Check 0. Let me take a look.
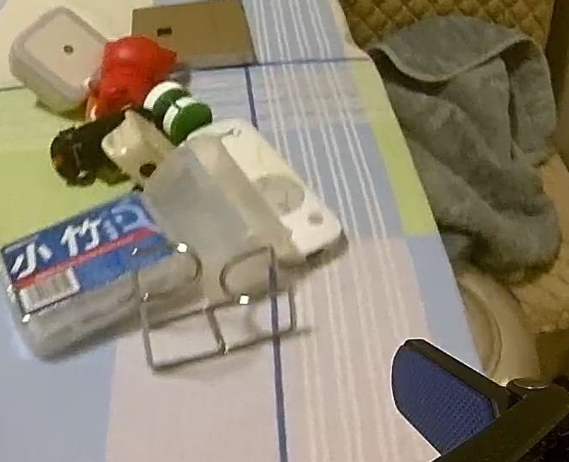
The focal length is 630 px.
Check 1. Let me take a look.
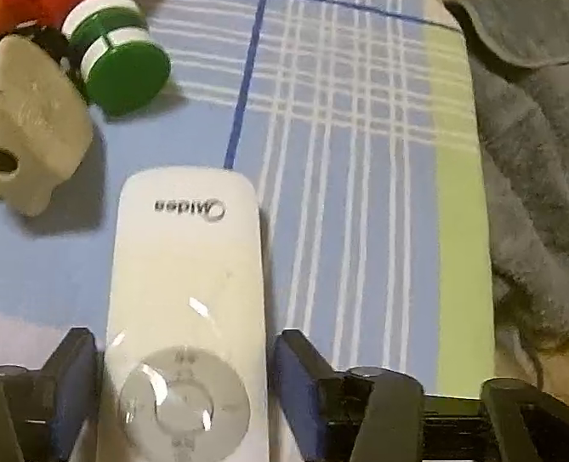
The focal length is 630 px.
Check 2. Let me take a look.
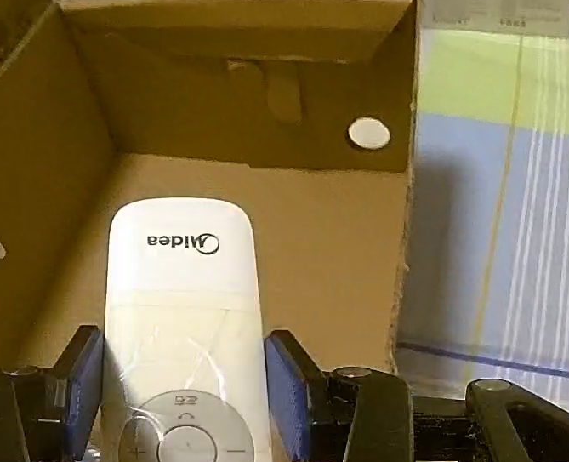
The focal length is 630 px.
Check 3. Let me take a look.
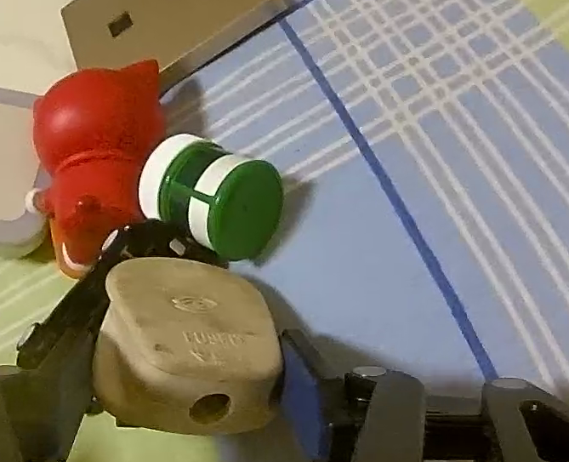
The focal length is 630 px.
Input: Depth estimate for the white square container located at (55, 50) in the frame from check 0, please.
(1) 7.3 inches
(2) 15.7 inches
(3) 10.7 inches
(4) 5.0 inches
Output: 2
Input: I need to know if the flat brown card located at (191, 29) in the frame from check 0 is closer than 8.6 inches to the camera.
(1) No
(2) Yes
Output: 1
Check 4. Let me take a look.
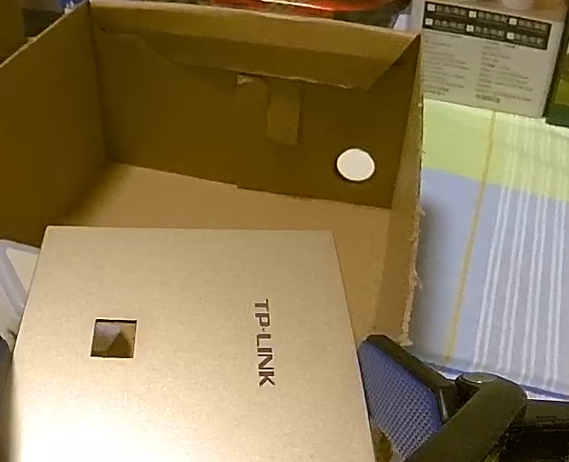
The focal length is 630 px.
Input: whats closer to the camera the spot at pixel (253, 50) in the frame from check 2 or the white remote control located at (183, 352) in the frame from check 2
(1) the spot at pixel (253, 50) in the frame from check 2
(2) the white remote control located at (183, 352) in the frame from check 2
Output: 2
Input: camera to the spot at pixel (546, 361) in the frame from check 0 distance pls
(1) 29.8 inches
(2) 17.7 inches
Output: 1
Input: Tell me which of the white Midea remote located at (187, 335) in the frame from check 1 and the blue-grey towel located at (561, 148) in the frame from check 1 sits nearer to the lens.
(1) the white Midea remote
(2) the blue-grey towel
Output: 1
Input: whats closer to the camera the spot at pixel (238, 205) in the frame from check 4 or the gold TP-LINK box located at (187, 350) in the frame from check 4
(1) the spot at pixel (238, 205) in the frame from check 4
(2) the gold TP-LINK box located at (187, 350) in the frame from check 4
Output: 2
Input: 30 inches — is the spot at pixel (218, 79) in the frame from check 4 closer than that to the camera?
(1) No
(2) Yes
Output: 2
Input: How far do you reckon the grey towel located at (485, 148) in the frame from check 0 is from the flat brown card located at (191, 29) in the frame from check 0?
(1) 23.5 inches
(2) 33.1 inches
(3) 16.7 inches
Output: 3
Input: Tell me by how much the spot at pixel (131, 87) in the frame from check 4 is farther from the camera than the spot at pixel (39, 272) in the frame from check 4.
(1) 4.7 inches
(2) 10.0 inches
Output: 2
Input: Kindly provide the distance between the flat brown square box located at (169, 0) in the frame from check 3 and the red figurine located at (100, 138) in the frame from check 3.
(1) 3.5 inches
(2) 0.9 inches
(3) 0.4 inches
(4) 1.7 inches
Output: 1
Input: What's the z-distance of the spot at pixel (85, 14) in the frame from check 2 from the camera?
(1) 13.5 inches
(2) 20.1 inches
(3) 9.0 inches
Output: 1
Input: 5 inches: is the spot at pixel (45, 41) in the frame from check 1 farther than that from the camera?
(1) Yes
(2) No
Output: 1
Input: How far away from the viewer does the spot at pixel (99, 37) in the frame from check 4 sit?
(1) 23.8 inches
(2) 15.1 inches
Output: 2
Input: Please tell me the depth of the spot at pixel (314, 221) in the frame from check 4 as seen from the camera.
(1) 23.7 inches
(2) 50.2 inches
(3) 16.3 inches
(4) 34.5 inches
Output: 3
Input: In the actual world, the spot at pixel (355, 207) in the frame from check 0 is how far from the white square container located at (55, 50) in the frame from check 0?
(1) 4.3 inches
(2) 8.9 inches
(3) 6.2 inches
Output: 2
